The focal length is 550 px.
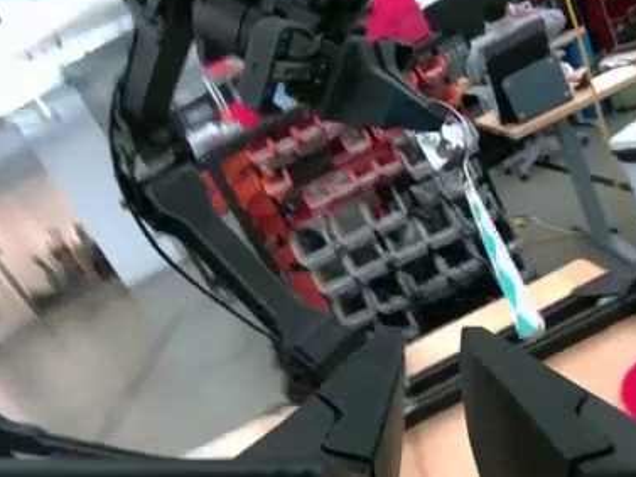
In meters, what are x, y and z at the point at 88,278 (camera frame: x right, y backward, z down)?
(-2.028, -5.096, 0.367)

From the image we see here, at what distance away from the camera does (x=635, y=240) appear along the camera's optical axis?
7.708 feet

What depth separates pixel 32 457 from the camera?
62.2cm

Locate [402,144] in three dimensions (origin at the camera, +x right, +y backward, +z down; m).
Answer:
(0.348, -2.201, -0.383)

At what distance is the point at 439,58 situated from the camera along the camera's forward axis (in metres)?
2.142

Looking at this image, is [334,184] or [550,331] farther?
[334,184]

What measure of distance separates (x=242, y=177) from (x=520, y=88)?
1.230 metres

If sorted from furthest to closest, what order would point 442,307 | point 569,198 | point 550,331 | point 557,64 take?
point 569,198, point 442,307, point 557,64, point 550,331

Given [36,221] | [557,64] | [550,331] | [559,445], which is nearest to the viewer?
[559,445]

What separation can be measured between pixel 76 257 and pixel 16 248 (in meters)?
0.472

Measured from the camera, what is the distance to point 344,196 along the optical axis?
88.56 inches

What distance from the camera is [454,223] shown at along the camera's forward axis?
2228mm

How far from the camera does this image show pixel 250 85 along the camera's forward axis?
328mm

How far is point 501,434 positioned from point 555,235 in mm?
3038

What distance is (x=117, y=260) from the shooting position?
5.101 m

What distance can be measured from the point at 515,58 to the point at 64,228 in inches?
164.41

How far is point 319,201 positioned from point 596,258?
1.306 meters

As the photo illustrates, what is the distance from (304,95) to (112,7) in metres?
4.781

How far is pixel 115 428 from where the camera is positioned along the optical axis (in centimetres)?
323.2

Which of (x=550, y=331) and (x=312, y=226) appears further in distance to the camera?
(x=312, y=226)

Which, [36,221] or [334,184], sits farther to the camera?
[36,221]

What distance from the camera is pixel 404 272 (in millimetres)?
2279

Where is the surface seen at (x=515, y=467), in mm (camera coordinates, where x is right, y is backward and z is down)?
(28, -72, 32)
